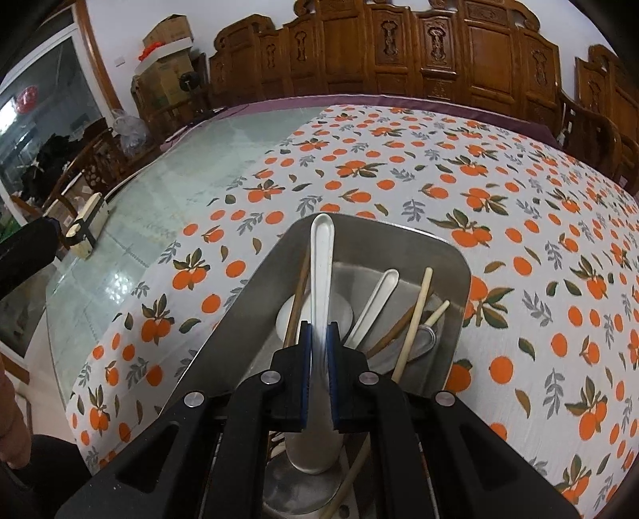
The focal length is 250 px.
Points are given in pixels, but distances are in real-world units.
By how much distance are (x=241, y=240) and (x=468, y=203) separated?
25.4 centimetres

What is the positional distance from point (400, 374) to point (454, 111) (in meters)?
0.99

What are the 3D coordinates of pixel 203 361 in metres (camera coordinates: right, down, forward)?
(-0.067, 0.054, 0.126)

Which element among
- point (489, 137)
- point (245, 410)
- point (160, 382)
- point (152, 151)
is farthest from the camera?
point (152, 151)

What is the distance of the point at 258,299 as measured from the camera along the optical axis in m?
0.16

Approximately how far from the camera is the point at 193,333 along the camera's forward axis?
0.638ft

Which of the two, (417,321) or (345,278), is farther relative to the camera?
(345,278)

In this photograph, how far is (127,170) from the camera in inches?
42.97

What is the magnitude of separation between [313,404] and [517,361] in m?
0.15

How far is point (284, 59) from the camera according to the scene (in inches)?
39.54

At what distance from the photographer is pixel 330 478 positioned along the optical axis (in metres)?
0.11

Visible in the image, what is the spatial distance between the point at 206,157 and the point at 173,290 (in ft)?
1.24

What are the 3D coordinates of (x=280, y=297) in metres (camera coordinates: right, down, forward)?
(-0.028, 0.021, 0.180)

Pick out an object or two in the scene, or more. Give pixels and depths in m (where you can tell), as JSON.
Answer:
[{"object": "white spoon", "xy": [321, 256], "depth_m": 0.139}, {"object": "cloth", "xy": [538, 200]}, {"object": "steel tray", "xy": [459, 256], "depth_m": 0.129}]

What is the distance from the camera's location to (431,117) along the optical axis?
0.40 meters

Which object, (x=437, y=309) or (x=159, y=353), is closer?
(x=437, y=309)

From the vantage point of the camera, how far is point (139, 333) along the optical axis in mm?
205

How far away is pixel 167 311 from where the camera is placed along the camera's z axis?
0.709 ft
